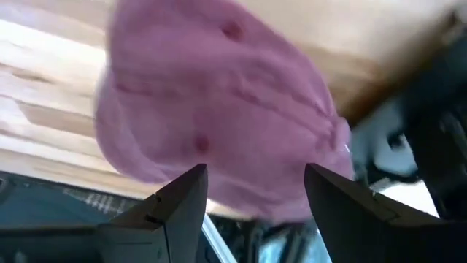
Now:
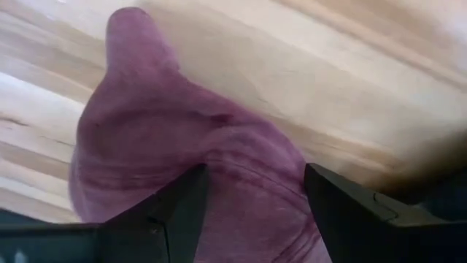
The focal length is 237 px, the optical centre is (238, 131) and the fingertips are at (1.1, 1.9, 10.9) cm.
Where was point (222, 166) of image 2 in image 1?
[238, 87]
